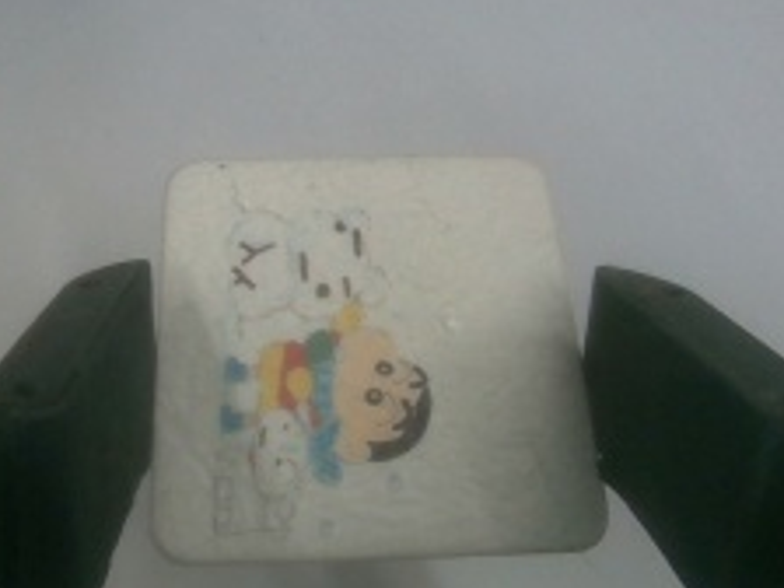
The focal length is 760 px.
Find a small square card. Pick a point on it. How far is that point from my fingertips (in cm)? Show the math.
Where the fingertips would meet: pixel (359, 309), depth ~ 11.2 cm
Small square card: pixel (376, 411), depth ~ 9.1 cm
Forward = object depth - fingertip depth = 9.1 - 11.2 = -2.1 cm
Right of the fingertips ~ 0.0 cm
Down from the fingertips ~ 1.1 cm
Distance = sqrt(forward**2 + right**2 + down**2) = sqrt((-2.1)**2 + 0.0**2 + 1.1**2) = 2.4 cm
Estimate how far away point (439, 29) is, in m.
0.221
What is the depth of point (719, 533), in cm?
7.0
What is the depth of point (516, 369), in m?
0.094
